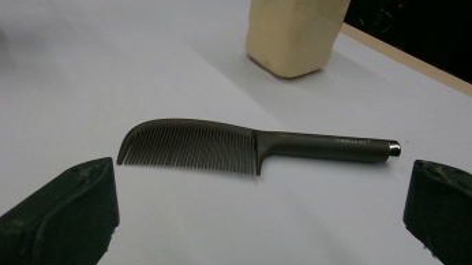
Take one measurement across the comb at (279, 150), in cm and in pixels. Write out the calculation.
Actual span ≈ 20.6 cm
Edge pixels: (124, 139), (386, 159)
Span in the image = √((386 − 124)² + (159 − 139)²) = 263 px
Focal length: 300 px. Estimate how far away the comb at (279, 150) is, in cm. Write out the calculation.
Distance from the camera = focal length × actual span / span in the image = 300 × 20.6 / 263 = 23.5 cm
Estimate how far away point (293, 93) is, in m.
0.31
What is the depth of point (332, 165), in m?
0.24
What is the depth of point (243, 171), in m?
0.22
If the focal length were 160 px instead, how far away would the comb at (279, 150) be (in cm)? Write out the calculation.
Distance from the camera = focal length × actual span / span in the image = 160 × 20.6 / 263 = 12.5 cm
